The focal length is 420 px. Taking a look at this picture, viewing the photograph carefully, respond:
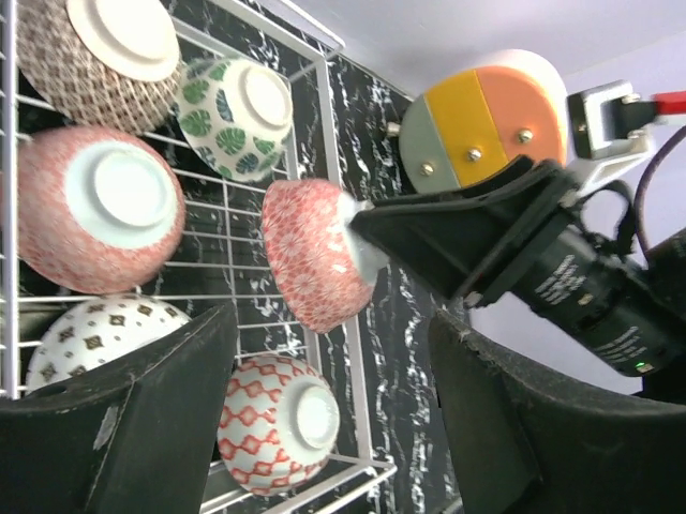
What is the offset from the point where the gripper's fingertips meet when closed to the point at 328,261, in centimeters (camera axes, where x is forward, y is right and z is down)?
(10.5, -0.2, -1.8)

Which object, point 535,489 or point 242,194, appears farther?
point 242,194

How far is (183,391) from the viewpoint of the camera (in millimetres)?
99

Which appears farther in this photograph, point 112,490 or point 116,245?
point 116,245

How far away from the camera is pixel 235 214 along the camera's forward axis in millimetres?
441

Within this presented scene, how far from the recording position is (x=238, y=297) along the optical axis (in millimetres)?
423

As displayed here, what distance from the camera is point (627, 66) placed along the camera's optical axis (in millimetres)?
751

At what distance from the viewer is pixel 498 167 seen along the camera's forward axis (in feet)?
2.050

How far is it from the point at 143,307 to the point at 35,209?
3.24 inches

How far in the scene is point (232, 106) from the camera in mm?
345

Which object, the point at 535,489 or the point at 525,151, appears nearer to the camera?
the point at 535,489

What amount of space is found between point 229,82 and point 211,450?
1.005 feet

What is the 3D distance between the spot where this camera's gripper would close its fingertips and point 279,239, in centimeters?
11.6

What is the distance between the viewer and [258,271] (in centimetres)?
45.1

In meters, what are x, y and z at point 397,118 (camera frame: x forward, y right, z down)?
(0.751, 0.111, -0.253)

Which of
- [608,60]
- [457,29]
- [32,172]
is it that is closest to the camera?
[32,172]

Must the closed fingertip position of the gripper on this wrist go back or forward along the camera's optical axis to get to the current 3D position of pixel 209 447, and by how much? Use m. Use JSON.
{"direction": "back", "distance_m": 0.029}

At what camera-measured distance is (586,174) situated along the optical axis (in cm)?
22.1

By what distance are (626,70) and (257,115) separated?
74.8cm

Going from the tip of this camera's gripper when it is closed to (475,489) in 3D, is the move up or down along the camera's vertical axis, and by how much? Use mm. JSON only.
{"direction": "down", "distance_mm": 35}

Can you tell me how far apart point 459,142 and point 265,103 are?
14.58 inches

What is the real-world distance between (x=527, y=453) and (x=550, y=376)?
0.068 ft

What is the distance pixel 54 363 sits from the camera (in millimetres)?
237

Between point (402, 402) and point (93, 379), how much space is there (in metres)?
0.583

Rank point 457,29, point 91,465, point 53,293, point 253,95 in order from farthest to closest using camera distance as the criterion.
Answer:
point 457,29
point 253,95
point 53,293
point 91,465

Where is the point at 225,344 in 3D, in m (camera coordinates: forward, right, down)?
(0.136, -0.036, 0.027)

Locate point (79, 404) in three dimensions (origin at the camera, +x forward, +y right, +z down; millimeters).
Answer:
(62, -38, 22)
